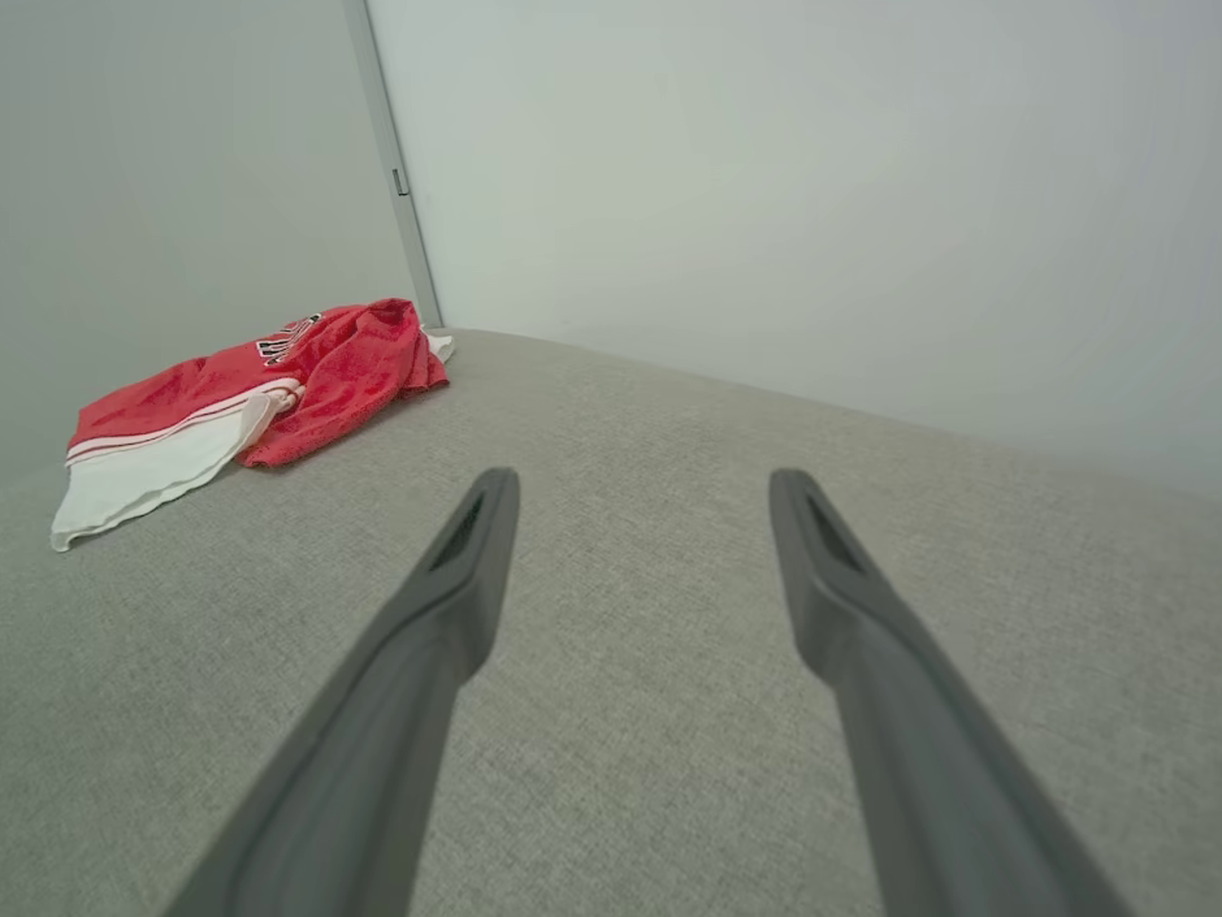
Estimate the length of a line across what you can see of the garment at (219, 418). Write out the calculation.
Physical size: about 24.6 cm
Opposite edges: (71, 477), (429, 336)
Apparent size = sqrt((429 - 71)^2 + (477 - 336)^2) = 385 px
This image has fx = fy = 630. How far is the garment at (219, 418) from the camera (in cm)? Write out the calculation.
Distance = focal length * physical size / apparent size = 630 * 24.6 / 385 = 40.3 cm
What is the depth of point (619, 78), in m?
0.620
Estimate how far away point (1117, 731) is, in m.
0.189
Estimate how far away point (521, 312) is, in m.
0.868
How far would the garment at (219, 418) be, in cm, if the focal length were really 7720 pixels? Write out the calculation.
Distance = focal length * physical size / apparent size = 7720 * 24.6 / 385 = 493.3 cm
